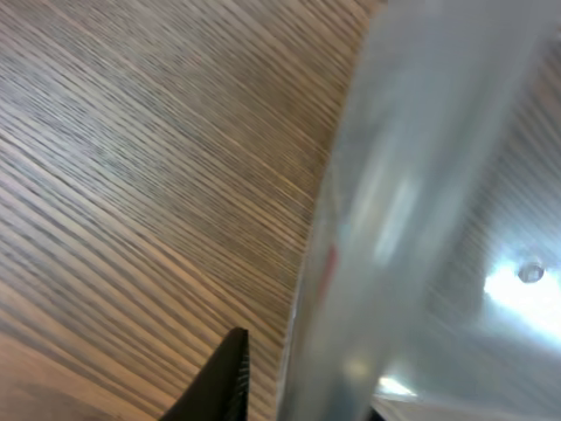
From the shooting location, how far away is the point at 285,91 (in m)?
0.124

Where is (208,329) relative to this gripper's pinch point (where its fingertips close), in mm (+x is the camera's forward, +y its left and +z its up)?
(73, 30, -19)

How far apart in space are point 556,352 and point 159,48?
7.90 inches

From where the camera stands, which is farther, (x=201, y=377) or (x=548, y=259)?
(x=548, y=259)

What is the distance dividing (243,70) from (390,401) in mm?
166

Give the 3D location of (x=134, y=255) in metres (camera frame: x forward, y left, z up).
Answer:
(0.153, 0.059, -0.018)

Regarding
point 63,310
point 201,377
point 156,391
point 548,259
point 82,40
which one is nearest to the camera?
point 201,377

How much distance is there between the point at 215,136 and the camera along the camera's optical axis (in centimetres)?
13.0

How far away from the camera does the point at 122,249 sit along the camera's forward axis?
0.498 feet

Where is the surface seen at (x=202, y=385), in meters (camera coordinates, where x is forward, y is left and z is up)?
(0.064, 0.013, -0.030)

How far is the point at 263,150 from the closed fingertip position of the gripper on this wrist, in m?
0.066

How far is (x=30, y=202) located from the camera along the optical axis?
14.4 cm

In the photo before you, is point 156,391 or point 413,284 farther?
point 156,391

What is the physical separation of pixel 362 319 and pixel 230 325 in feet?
0.188

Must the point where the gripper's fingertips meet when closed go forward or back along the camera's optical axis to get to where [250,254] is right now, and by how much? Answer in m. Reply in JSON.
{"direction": "forward", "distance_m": 0.055}

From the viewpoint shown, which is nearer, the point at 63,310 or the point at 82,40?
the point at 82,40

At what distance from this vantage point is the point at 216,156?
134 mm

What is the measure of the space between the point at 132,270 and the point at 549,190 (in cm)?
16.1

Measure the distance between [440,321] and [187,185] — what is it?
11.8cm

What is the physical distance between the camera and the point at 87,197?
0.142 meters

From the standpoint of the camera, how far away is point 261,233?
14.6 cm

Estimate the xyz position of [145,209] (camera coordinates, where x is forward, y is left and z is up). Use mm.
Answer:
(144, 51, 0)

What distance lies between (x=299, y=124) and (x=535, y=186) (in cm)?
8.6

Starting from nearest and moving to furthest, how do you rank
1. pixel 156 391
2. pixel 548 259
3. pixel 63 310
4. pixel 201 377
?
pixel 201 377 < pixel 548 259 < pixel 63 310 < pixel 156 391

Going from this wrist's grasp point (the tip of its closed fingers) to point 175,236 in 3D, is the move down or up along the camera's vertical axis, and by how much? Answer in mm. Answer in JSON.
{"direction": "up", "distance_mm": 24}

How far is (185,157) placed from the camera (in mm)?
134

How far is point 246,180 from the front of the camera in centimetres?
13.7
